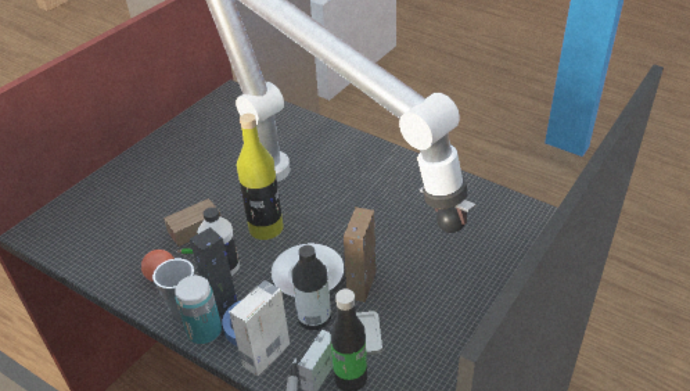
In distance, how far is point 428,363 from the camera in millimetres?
1315

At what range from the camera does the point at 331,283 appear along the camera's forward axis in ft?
4.778

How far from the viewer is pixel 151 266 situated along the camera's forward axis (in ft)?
4.781

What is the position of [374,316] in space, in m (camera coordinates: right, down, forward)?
(0.059, 0.239, 1.397)

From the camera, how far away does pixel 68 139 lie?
1681 millimetres

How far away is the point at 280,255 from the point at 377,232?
0.727ft

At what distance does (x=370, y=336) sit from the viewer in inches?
53.79

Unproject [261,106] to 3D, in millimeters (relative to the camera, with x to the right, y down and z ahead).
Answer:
(-182, -195, 1576)

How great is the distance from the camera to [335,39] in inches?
51.09

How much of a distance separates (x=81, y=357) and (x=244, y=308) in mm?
951

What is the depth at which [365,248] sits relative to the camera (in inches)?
52.87

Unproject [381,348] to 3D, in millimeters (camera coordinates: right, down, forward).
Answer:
(70, 290, 1340)

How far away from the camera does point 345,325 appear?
1.173 meters

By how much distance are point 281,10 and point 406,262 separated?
22.53 inches

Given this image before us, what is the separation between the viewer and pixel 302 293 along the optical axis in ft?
4.324

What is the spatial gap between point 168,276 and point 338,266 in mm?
336
